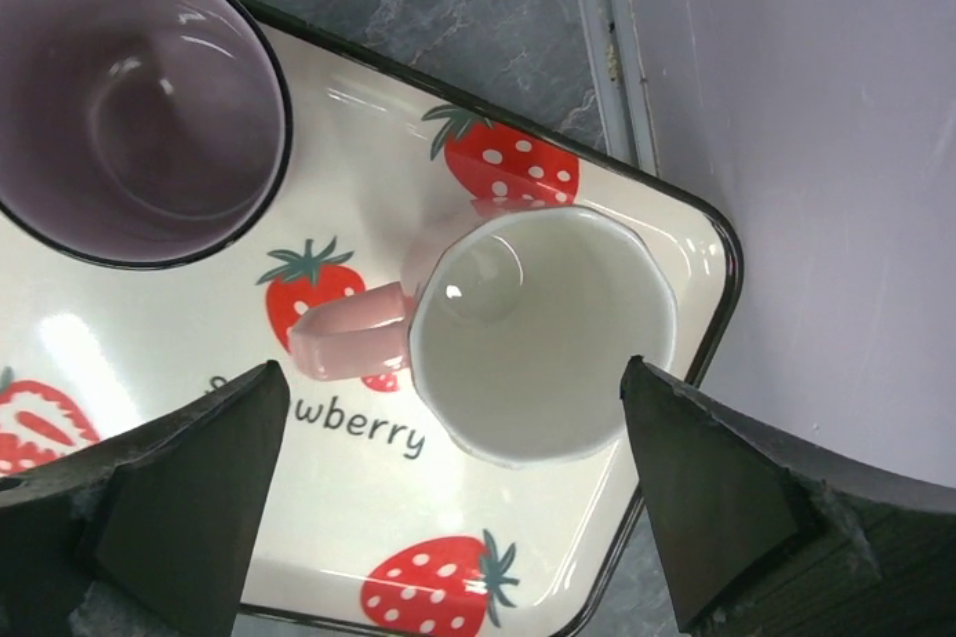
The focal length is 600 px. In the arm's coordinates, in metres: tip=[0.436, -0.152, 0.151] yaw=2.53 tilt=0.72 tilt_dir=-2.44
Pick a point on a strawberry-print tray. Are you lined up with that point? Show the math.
Strawberry-print tray: pixel (47, 348)
Going straight down, the gripper lands at: (394, 287)
Offset right in the image ≈ -0.151 m
Offset up in the image ≈ -0.022 m
Image right, in the arm's axes = (cos(yaw), sin(yaw)) = (cos(2.53), sin(2.53)) = (-0.819, 0.574)
Image up, in the arm's axes = (-sin(yaw), cos(yaw)) = (-0.574, -0.819)
Move = offset right × image right + offset up × image up = -0.151 × (-0.819, 0.574) + (-0.022) × (-0.574, -0.819) = (0.136, -0.069) m
Target = tip + move = (0.436, -0.152) + (0.136, -0.069) = (0.572, -0.221) m
Length of the move = √(0.136² + (-0.069)²) = 0.153 m
Lined up (within 0.02 m)? 0.153 ≥ 0.02, so no
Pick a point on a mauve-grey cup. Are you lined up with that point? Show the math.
Mauve-grey cup: pixel (120, 99)
Going straight down, the gripper lands at: (394, 287)
Offset right in the image ≈ -0.108 m
Offset up in the image ≈ 0.081 m
Image right, in the arm's axes = (cos(yaw), sin(yaw)) = (cos(2.53), sin(2.53)) = (-0.819, 0.574)
Image up, in the arm's axes = (-sin(yaw), cos(yaw)) = (-0.574, -0.819)
Move = offset right × image right + offset up × image up = -0.108 × (-0.819, 0.574) + 0.081 × (-0.574, -0.819) = (0.042, -0.128) m
Target = tip + move = (0.436, -0.152) + (0.042, -0.128) = (0.478, -0.280) m
Length of the move = √(0.042² + (-0.128)²) = 0.135 m
Lined up (within 0.02 m)? 0.135 ≥ 0.02, so no
